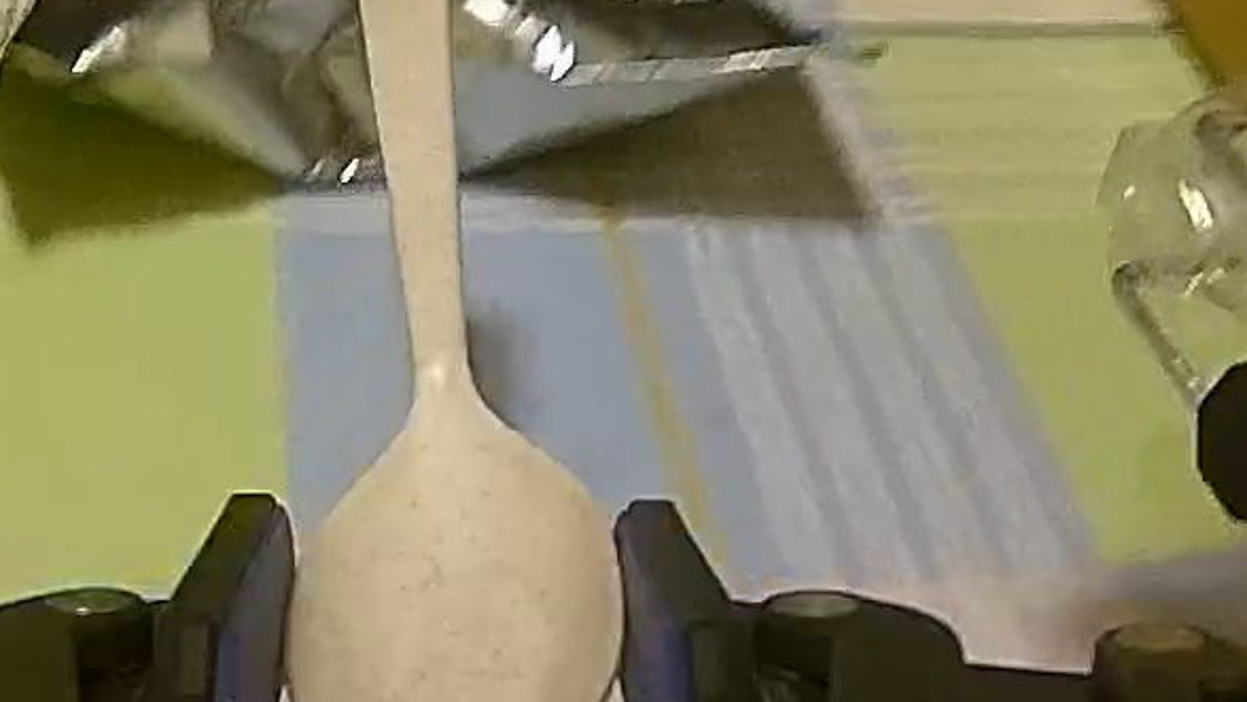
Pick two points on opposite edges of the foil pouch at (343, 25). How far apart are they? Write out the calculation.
True size ≈ 15.5 cm
Opposite edges: (12, 19), (818, 34)
Size in pixels = √((818 - 12)² + (34 - 19)²) = 806 px
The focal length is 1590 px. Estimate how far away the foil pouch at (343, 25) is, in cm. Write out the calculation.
Depth = focal length × true size / size in pixels = 1590 × 15.5 / 806 = 30.6 cm
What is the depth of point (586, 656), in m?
0.149
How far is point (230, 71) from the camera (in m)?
0.312
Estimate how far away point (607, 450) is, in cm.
28.1
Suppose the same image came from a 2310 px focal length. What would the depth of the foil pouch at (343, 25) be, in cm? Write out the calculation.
Depth = focal length × true size / size in pixels = 2310 × 15.5 / 806 = 44.4 cm
